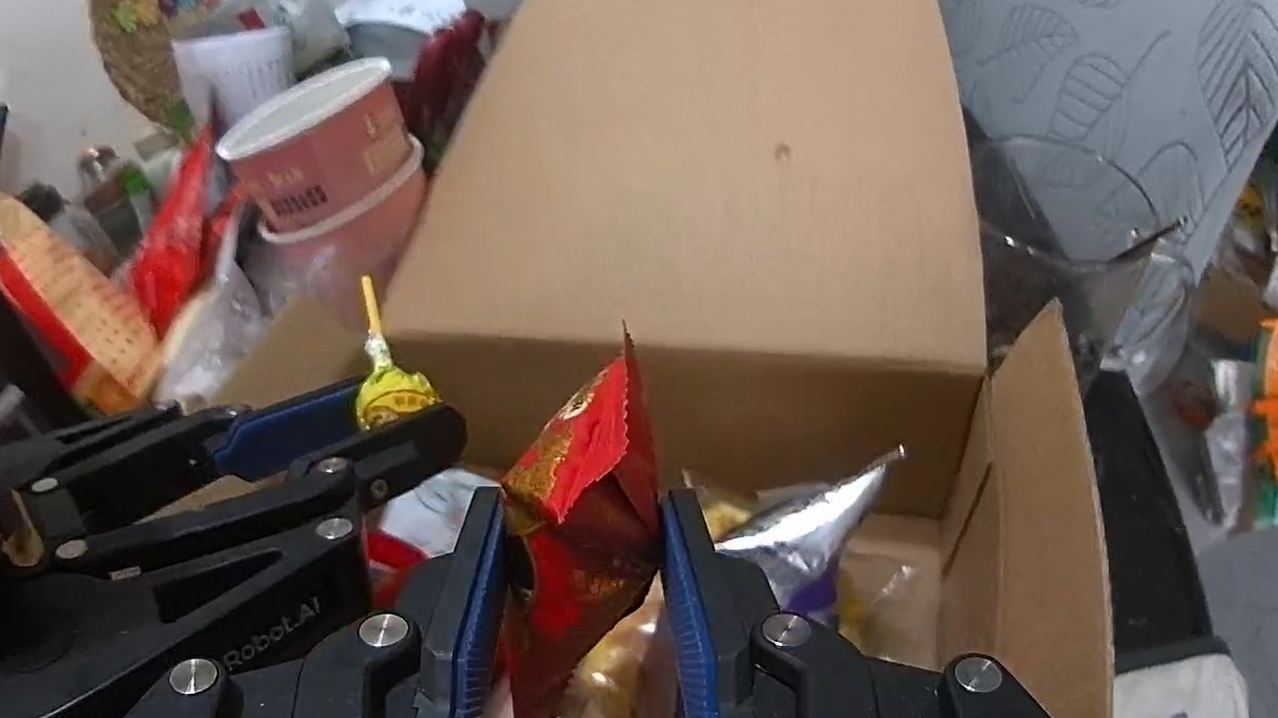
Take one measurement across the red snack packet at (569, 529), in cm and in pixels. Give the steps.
Actual size ≈ 2.5 cm
Edges: (509, 528), (660, 531)
Size in the image = sqrt((660 - 509)^2 + (531 - 528)^2) = 151 px
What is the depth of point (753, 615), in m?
0.081
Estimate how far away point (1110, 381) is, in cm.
23.3
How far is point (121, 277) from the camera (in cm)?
39.7
